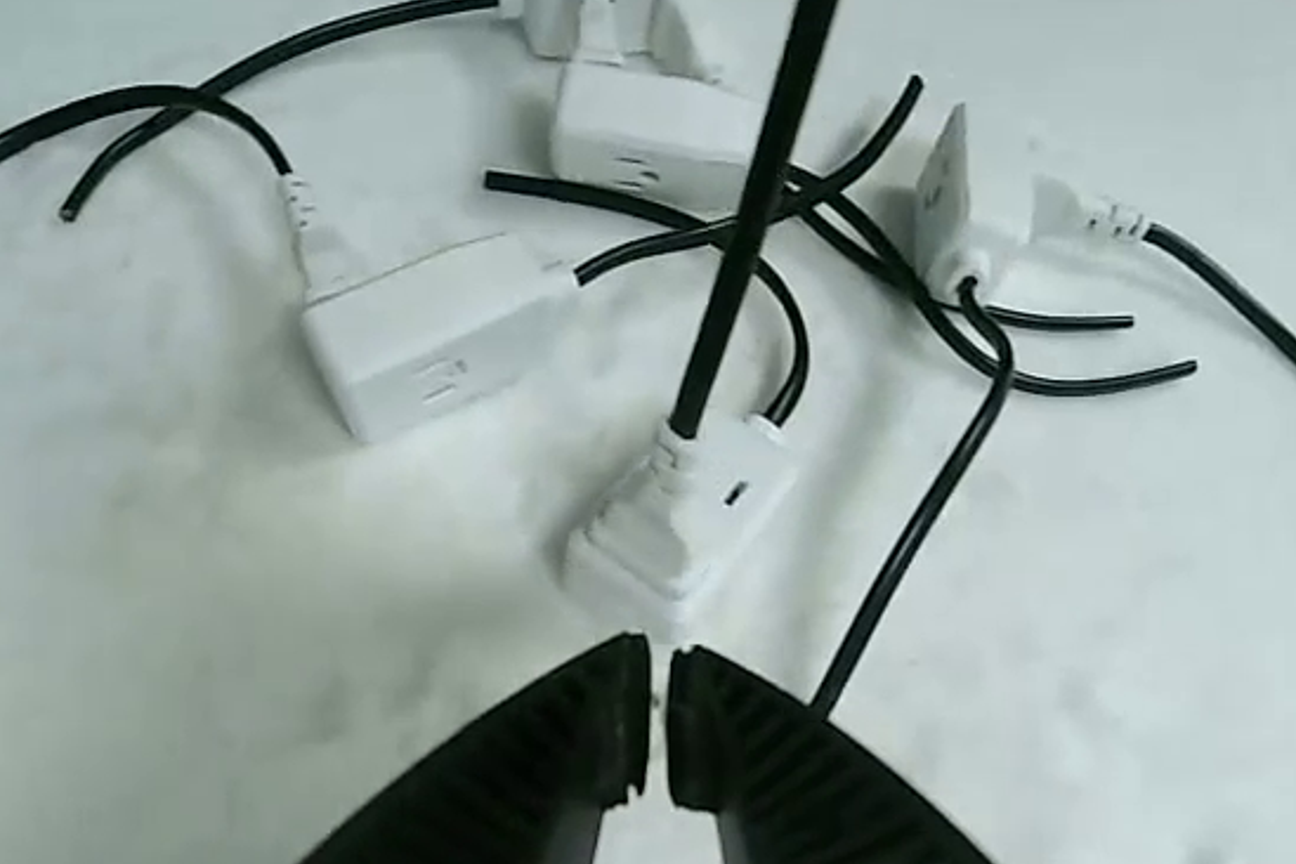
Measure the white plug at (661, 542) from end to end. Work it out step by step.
True size ≈ 5.6 cm
Edge pixels: (602, 619), (759, 418)
Size in the image = √((759 − 602)² + (619 − 418)²) = 255 px
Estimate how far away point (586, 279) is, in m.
0.26
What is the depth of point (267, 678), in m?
0.20
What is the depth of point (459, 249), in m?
0.23
